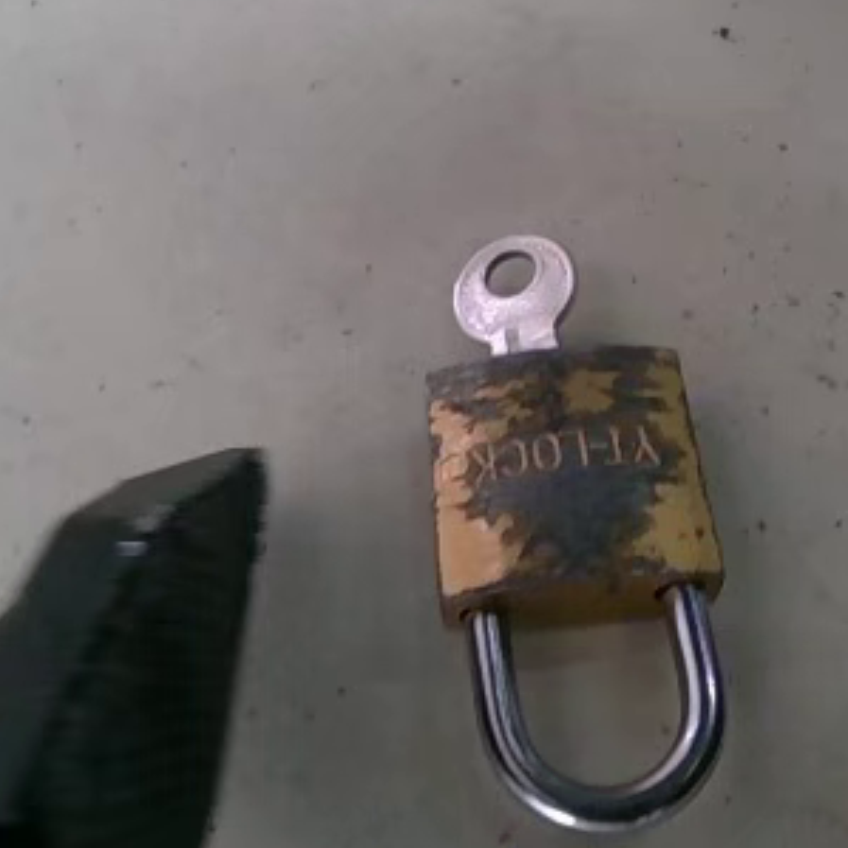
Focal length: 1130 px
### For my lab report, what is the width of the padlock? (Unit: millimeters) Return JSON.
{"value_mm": 22}

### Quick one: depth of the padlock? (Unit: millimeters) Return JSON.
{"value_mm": 93}

